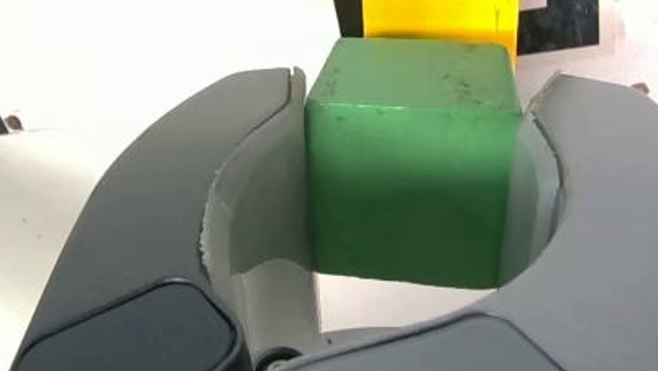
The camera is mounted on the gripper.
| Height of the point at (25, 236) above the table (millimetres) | 0 |
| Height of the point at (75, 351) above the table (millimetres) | 202 |
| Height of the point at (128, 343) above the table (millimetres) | 201 |
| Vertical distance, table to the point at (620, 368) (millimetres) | 202 |
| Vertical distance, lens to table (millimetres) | 247 |
